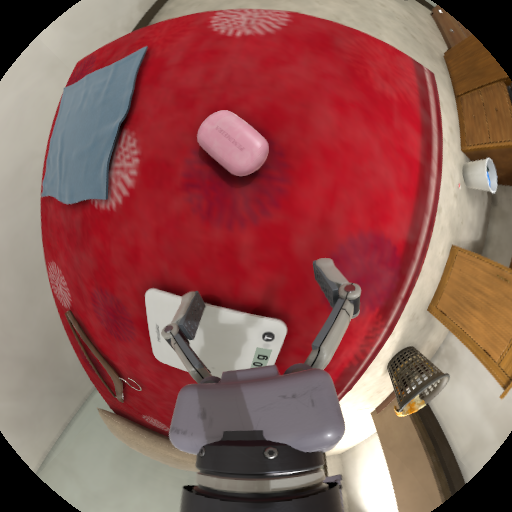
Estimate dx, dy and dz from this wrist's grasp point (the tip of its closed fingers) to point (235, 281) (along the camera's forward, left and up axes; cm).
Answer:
(12.4, 2.8, -1.2)

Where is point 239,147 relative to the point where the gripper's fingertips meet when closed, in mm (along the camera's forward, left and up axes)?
(44, 17, 135)

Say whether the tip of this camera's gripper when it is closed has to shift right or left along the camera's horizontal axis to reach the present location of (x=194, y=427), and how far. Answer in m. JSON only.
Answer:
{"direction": "left", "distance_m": 0.018}

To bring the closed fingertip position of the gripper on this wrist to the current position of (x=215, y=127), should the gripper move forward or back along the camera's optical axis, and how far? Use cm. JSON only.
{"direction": "forward", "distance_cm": 3.9}

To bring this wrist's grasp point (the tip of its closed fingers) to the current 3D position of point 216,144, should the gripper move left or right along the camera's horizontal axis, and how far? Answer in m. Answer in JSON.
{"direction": "left", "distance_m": 0.042}

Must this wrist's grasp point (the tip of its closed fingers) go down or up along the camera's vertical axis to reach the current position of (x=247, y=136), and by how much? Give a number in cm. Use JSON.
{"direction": "up", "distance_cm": 14.7}

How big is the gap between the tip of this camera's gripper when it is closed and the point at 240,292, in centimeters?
13.3

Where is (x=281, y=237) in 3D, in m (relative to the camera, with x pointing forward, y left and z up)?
(0.228, -0.031, 0.023)

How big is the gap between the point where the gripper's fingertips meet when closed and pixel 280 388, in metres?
0.09

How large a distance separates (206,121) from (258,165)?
0.08 metres

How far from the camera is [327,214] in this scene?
216 mm

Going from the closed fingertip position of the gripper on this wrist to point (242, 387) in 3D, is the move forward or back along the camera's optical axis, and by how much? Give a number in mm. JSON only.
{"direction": "back", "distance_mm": 79}

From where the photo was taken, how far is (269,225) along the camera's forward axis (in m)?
0.23

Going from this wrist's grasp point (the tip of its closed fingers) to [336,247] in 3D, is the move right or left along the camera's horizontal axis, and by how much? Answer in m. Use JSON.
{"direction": "right", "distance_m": 0.105}

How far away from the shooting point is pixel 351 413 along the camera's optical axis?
1108 millimetres

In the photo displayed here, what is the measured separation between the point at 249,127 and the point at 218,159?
49mm

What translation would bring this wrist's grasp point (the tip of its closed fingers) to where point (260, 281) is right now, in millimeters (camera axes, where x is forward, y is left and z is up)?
(122, -6, -12)

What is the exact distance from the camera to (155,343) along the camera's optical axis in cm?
27.6

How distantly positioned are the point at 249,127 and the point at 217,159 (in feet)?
0.16

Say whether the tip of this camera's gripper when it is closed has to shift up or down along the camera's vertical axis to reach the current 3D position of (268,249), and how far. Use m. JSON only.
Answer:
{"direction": "up", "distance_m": 0.030}
